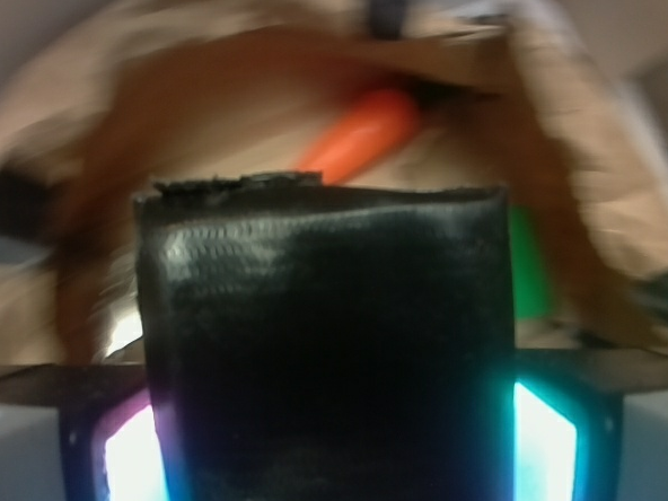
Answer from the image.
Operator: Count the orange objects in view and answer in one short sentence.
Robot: There is one orange object.
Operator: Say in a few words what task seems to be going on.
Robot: Picking items from a cardboard box or paper bag
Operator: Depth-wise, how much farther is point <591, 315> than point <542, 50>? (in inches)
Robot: 3.4
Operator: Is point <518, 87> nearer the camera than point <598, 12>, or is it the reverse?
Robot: point <518, 87>
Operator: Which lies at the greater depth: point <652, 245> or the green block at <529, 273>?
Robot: green block at <529, 273>
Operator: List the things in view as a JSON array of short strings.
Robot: ["black block-shaped object", "orange rounded object", "green object", "brown box or bag", "gripper fingers", "glowing lights"]
